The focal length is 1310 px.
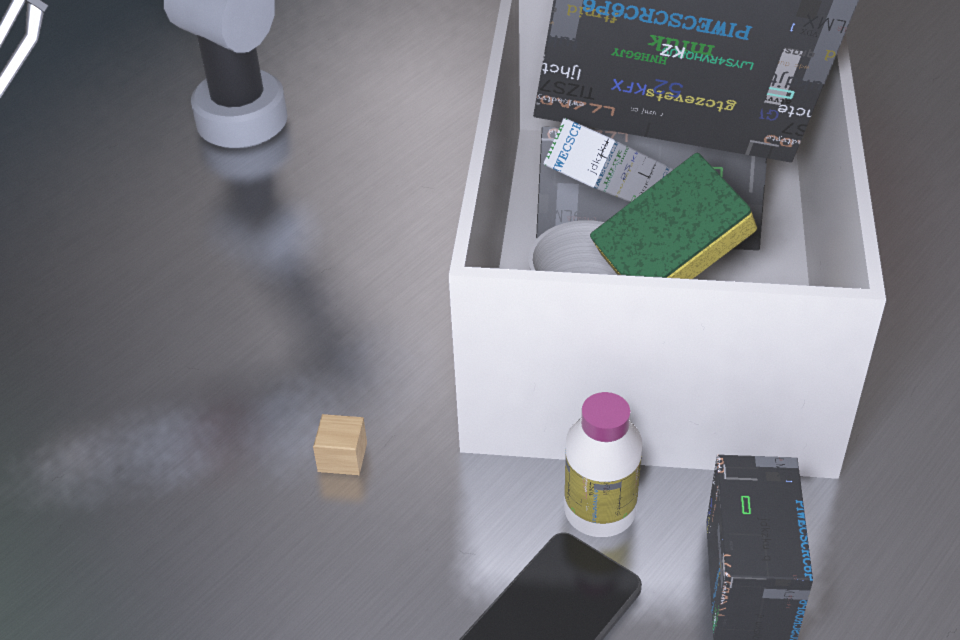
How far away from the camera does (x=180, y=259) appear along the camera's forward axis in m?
1.07

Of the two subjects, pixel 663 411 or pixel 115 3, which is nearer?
pixel 663 411

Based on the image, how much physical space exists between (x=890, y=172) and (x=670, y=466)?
0.39 m

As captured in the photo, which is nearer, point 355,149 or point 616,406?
point 616,406

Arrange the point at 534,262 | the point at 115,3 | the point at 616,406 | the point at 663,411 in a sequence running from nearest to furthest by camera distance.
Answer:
the point at 616,406 → the point at 663,411 → the point at 534,262 → the point at 115,3

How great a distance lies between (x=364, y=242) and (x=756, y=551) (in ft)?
1.48

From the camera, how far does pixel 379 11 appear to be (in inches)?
52.10

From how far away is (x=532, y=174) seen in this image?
1.13m

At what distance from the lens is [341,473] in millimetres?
903

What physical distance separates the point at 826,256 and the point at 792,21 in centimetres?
17.9

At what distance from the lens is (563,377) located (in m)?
0.85

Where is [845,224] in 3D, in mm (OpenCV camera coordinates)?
(244, -64, 872)

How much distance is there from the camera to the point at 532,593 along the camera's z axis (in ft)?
2.70

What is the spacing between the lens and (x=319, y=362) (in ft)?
3.22

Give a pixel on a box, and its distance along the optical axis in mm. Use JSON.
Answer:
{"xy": [757, 548], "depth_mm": 765}

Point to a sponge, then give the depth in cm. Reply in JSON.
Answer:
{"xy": [676, 225], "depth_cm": 88.0}

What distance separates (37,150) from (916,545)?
81.4 cm

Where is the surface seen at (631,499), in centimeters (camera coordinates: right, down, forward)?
(9.8, 11.6, 84.5)

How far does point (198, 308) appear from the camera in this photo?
1.03m
